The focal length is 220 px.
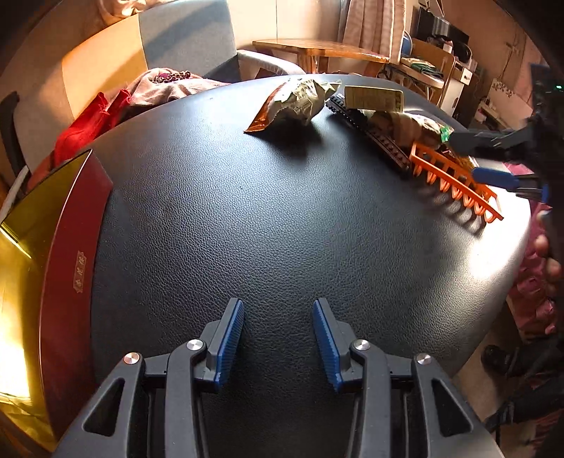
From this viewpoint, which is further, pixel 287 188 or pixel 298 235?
pixel 287 188

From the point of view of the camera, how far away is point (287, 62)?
0.481 meters

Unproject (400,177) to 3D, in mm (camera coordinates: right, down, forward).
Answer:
(131, -73, 195)

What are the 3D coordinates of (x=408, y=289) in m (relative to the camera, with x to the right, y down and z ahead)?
(0.095, 0.032, 0.135)

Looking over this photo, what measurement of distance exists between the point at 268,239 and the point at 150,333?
11.0 cm

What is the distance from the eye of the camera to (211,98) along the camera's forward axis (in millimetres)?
310

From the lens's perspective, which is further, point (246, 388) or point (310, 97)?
point (310, 97)

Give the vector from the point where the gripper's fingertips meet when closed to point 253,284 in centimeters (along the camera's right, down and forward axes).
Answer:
(-1.6, -0.9, 1.0)

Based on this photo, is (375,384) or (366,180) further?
(366,180)

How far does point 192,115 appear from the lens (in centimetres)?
27.5

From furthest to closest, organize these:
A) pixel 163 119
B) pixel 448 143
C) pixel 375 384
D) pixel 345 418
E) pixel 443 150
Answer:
pixel 163 119, pixel 443 150, pixel 448 143, pixel 345 418, pixel 375 384

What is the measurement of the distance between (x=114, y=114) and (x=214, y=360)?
0.653m

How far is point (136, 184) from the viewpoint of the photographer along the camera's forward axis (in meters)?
0.197

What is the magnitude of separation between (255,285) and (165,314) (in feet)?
0.217

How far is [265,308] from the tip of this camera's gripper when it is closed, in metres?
0.009

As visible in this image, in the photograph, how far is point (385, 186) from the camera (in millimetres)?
187

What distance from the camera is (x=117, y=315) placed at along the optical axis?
0.410 feet

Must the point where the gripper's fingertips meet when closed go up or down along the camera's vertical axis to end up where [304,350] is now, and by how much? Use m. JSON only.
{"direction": "down", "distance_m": 0.028}

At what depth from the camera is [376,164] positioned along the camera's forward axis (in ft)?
0.672

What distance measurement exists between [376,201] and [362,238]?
4.5 centimetres

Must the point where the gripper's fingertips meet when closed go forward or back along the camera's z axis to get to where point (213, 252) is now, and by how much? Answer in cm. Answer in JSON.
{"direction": "forward", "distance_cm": 2.2}

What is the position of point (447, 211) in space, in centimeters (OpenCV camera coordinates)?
(17.7, -3.5, 17.2)

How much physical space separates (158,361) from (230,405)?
0.194 feet

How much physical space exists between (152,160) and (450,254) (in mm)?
335

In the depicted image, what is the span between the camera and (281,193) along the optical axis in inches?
7.12

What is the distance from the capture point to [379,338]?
0.390 feet

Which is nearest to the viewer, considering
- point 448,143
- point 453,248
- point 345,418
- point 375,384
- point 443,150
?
point 375,384
